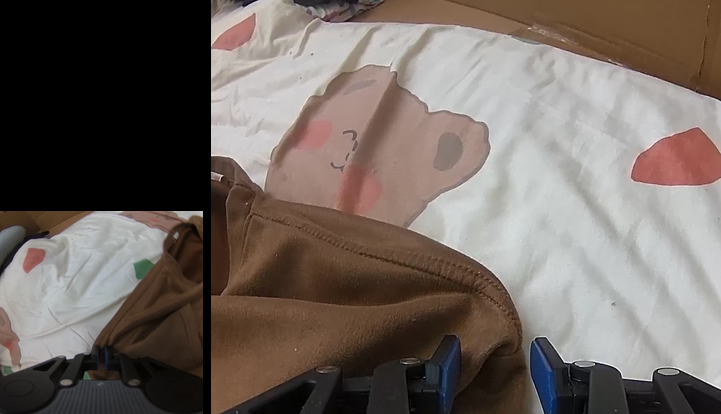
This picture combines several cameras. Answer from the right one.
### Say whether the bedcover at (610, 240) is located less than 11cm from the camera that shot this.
No

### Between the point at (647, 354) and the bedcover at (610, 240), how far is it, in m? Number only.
0.071

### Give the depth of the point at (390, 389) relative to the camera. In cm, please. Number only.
7.8

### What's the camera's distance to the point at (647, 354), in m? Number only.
0.167

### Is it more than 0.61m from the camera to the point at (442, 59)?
No

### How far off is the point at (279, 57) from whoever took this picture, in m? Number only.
0.437

